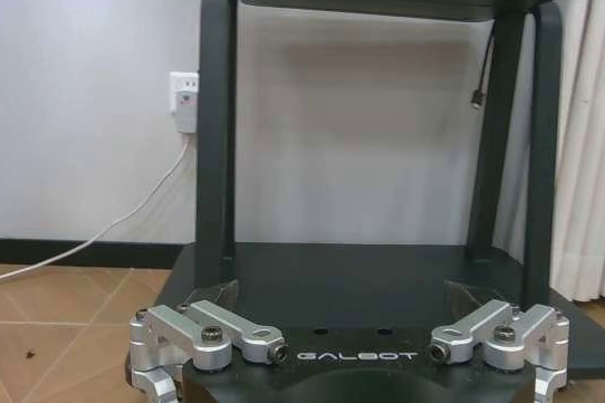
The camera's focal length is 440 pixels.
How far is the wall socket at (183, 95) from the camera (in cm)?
90.2
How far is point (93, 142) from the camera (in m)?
0.92
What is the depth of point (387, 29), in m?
0.89
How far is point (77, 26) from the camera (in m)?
0.86
